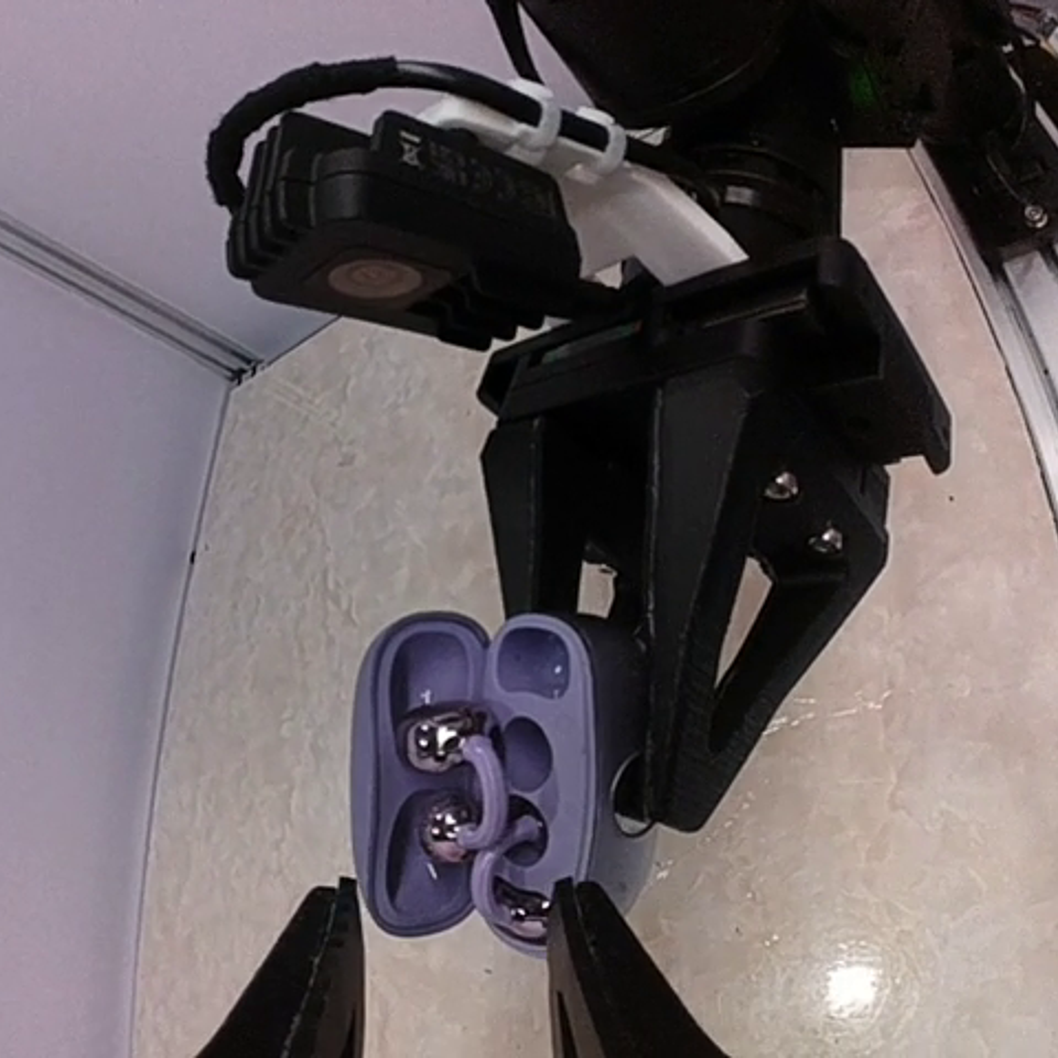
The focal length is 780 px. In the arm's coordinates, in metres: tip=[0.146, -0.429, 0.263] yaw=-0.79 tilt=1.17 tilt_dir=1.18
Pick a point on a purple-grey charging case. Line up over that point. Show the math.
Purple-grey charging case: at (560, 688)
Going straight down, the gripper lands at: (638, 917)
Error right in the picture: about 0.001 m
Error up in the picture: about 0.040 m
Picture right, in the arm's axes = (cos(yaw), sin(yaw)) = (cos(-0.79), sin(-0.79)) = (0.704, -0.710)
Picture up, in the arm's axes = (-sin(yaw), cos(yaw)) = (0.710, 0.704)
Move = error right * picture right + error up * picture up = 0.001 * (0.704, -0.710) + 0.040 * (0.710, 0.704) = (0.029, 0.027) m
Goal = tip + move = (0.146, -0.429) + (0.029, 0.027) = (0.175, -0.402) m
Length of the move = sqrt(0.029^2 + 0.027^2) = 0.040 m
Lined up to begin with (within 0.02 m)? 0.040 >= 0.02, so no
